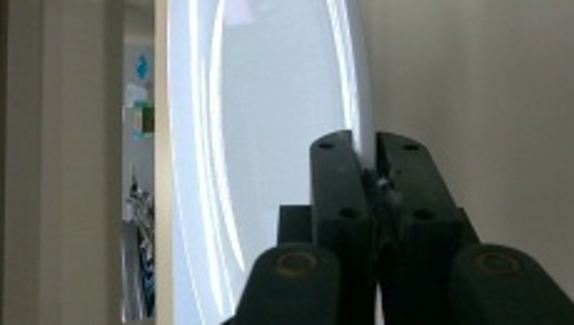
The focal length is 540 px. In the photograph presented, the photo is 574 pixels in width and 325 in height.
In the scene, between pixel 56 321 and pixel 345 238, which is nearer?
pixel 345 238

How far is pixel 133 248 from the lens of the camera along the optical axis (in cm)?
225.2

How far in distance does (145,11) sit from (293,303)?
69.81 inches

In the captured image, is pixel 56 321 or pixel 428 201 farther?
pixel 56 321

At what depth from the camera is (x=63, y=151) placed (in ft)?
5.161

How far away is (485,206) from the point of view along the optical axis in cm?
21.5

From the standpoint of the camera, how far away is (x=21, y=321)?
1497 mm

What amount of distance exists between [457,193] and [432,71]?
0.183 feet

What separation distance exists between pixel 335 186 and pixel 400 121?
6.67 inches

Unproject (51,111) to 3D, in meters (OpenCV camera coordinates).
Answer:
(-0.658, -0.145, 1.554)

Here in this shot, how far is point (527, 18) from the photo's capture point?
0.199 metres

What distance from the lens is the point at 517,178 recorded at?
0.666 feet

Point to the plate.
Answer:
(258, 76)

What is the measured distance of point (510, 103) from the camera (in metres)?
0.206

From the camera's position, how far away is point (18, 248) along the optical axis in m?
1.500

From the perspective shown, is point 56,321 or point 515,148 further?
point 56,321

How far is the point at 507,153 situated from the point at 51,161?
1536mm

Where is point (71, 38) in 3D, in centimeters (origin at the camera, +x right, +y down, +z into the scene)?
(-61.9, -35.7, 158.5)
